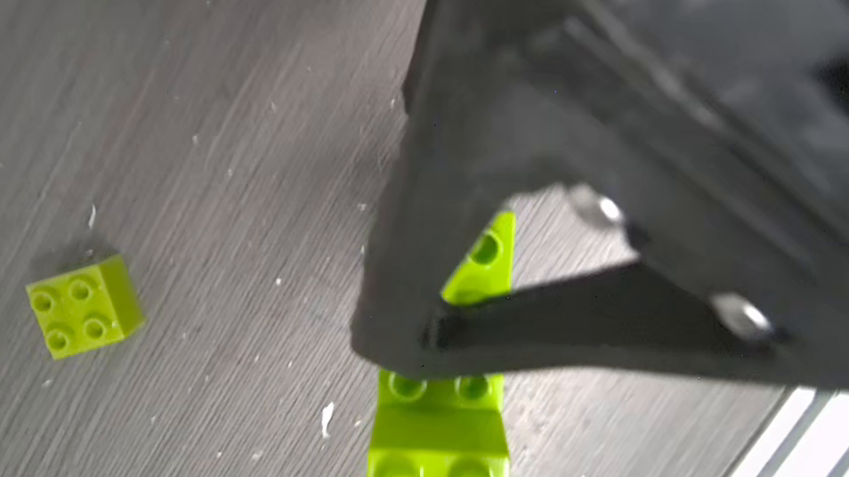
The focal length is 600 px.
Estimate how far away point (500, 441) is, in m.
0.130
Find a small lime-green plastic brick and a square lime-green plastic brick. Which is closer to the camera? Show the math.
Small lime-green plastic brick: at (89, 316), depth ≈ 24.9 cm
Square lime-green plastic brick: at (440, 449), depth ≈ 12.7 cm
Compare the depths: 12.7 < 24.9
Closer to the camera: square lime-green plastic brick
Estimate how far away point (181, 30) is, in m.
0.254
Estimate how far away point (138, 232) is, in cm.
26.5
